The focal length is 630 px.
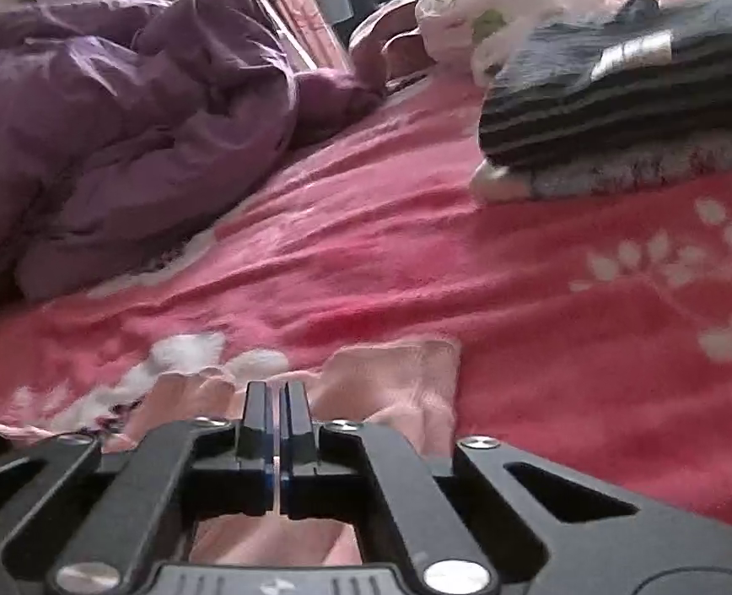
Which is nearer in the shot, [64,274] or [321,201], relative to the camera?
[321,201]

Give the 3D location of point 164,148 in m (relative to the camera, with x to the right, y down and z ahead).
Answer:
(-0.236, -0.175, 0.702)

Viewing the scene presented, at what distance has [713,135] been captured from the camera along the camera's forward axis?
0.915ft

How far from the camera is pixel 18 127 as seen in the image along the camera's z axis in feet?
2.21

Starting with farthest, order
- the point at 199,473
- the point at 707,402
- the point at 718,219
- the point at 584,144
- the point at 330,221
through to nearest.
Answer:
1. the point at 330,221
2. the point at 584,144
3. the point at 718,219
4. the point at 707,402
5. the point at 199,473

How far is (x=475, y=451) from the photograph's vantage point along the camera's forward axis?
9.3 cm

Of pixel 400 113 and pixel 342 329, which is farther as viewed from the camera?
pixel 400 113

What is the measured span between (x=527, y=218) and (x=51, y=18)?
84.4 centimetres

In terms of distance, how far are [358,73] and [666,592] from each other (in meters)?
0.85

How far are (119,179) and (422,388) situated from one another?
1.866 ft

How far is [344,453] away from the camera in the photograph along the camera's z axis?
104 millimetres

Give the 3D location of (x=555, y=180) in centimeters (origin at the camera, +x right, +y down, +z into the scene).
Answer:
(10.7, -6.3, 33.6)

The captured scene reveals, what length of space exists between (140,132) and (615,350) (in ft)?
2.11

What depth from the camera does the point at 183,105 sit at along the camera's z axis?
0.72 metres

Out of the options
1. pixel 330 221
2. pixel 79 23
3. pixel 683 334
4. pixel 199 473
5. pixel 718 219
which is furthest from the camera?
pixel 79 23

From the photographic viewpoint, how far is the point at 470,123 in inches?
21.67

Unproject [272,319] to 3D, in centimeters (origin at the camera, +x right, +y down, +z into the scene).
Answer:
(-5.8, 1.4, 39.4)

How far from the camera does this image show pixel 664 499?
170 millimetres

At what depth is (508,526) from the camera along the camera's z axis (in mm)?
74

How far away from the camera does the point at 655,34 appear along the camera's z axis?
0.30 m

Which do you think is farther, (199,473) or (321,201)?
(321,201)

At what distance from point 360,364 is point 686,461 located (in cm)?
14.0
